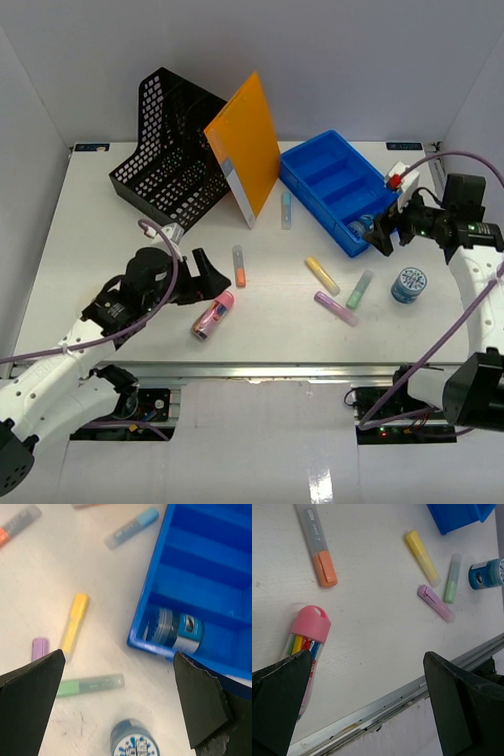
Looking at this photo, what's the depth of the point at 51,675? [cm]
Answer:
12.8 cm
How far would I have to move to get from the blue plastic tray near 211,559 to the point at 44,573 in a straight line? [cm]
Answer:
28.8 cm
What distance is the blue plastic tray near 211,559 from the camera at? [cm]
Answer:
33.7 cm
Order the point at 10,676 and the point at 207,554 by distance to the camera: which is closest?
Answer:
the point at 10,676
